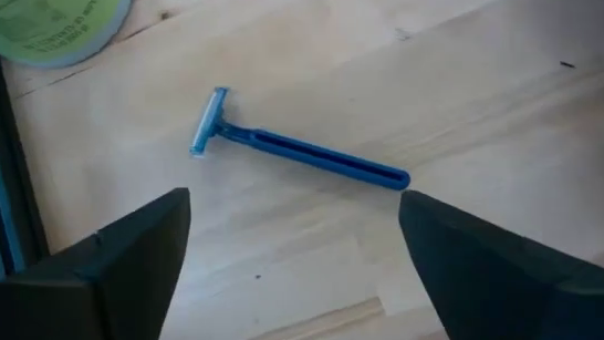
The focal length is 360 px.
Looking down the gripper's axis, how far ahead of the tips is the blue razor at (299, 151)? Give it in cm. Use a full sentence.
Looking down the gripper's axis, the fingertips are behind the blue razor at (299, 151) by 9.1 cm.
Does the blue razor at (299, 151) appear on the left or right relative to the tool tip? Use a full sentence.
The blue razor at (299, 151) is positioned to the gripper's right.
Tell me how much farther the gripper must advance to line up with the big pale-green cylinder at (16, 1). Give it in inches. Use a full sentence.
Only counting the approach direction, the big pale-green cylinder at (16, 1) is forward of the fingertip plane by 2.7 in.
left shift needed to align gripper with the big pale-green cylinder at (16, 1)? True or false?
True.
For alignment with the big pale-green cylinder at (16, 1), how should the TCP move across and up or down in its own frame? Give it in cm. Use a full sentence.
To center the big pale-green cylinder at (16, 1) on the tool axis, the gripper moves 11.7 cm left and 6.3 cm up.
